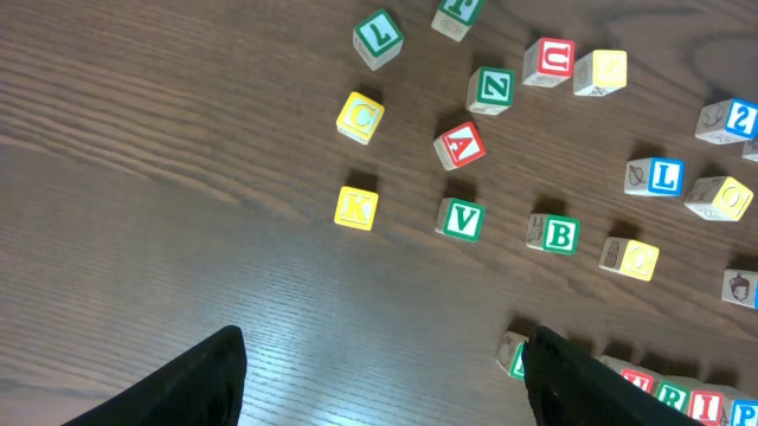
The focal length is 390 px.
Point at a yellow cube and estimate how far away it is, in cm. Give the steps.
Position in the image: (361, 113)
Edges: (350, 136), (369, 99)
Size in pixels = √((369 - 350)² + (136 - 99)²) = 42 px
True size ≈ 3.2 cm
Depth = focal length × true size / size in pixels = 390 × 3.2 / 42 = 29.7 cm
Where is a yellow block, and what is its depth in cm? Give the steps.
Position in the image: (641, 255)
Edges: (634, 278), (644, 244)
Size in pixels = √((644 - 634)² + (278 - 244)²) = 35 px
True size ≈ 3.0 cm
Depth = focal length × true size / size in pixels = 390 × 3.0 / 35 = 33.4 cm
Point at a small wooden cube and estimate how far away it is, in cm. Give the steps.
Position in the image: (719, 197)
Edges: (706, 219), (732, 178)
Size in pixels = √((732 - 706)² + (219 - 178)²) = 49 px
True size ≈ 4.1 cm
Depth = focal length × true size / size in pixels = 390 × 4.1 / 49 = 32.6 cm
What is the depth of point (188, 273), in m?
0.32
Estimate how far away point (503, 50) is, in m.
0.34
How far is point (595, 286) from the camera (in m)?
0.35
